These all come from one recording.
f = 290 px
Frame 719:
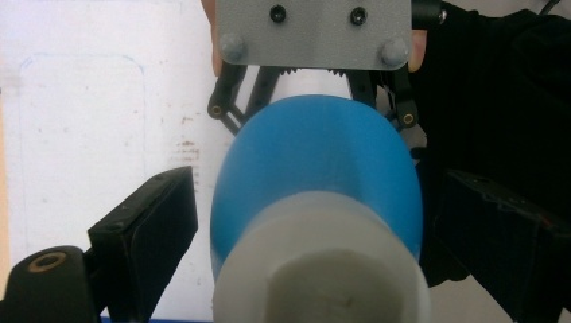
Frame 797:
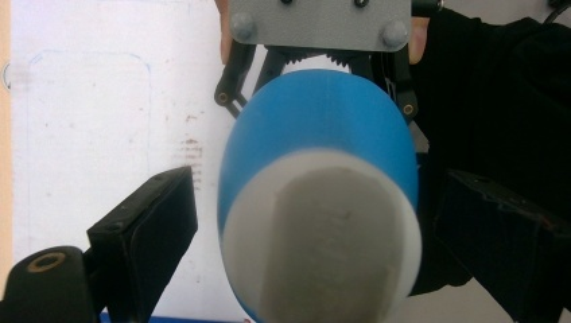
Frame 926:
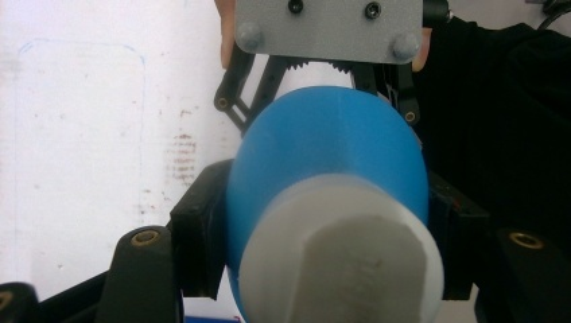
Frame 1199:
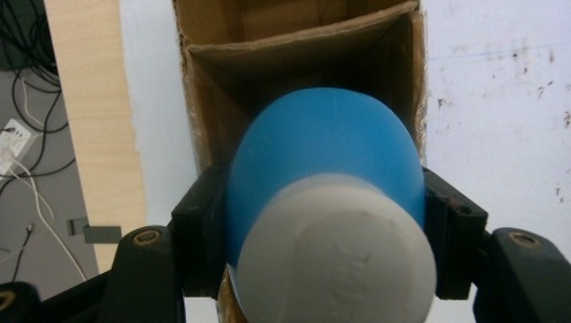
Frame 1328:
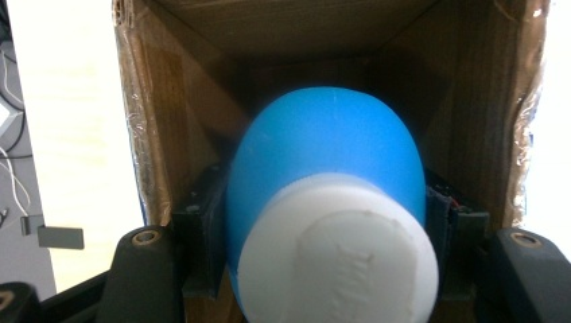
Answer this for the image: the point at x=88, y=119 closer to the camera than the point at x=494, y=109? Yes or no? No
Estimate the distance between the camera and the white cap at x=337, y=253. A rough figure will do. 6 cm
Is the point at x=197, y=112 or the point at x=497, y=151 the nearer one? The point at x=497, y=151
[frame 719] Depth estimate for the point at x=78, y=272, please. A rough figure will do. 7 cm
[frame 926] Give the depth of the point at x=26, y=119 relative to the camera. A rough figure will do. 41 cm
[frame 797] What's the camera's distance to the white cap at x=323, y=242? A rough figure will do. 6 cm
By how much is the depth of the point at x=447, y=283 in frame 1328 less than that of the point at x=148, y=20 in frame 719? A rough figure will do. 32 cm
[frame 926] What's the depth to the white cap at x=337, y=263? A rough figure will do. 5 cm
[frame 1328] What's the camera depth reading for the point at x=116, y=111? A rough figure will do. 25 cm
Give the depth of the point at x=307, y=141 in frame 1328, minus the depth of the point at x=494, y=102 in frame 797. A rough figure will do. -32 cm
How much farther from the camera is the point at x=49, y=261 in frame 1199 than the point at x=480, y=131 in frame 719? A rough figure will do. 69 cm
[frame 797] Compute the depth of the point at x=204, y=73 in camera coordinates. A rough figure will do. 41 cm
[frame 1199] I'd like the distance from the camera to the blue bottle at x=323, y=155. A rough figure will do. 7 cm
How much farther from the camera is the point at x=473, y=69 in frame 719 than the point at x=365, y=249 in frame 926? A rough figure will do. 38 cm
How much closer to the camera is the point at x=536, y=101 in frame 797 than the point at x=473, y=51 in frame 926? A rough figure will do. 11 cm
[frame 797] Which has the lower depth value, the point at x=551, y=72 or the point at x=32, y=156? The point at x=551, y=72
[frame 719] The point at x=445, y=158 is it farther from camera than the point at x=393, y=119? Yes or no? Yes
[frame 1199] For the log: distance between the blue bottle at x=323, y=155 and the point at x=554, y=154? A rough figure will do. 32 cm
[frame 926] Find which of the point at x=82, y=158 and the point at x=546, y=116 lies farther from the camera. The point at x=82, y=158
